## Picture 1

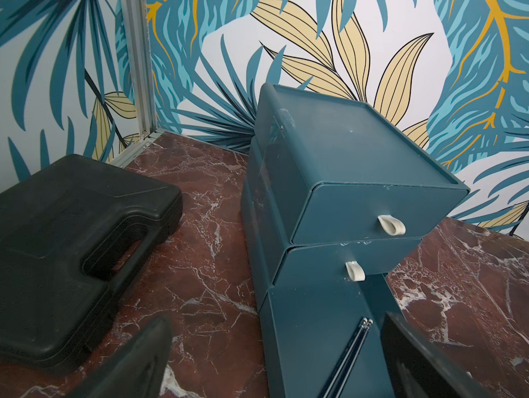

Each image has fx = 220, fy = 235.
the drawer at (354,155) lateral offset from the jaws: 77 mm right
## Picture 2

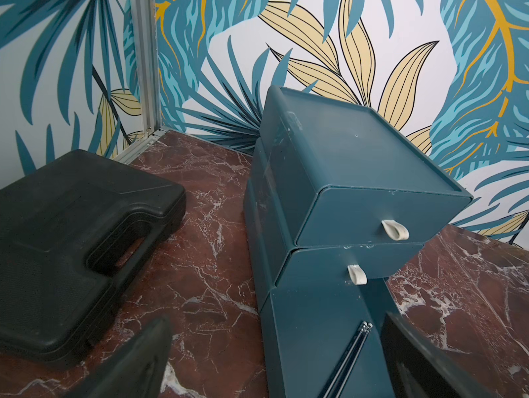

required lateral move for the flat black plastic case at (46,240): Left
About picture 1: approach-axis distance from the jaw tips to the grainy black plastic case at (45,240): 137 mm
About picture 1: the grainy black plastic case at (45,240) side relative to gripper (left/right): Left
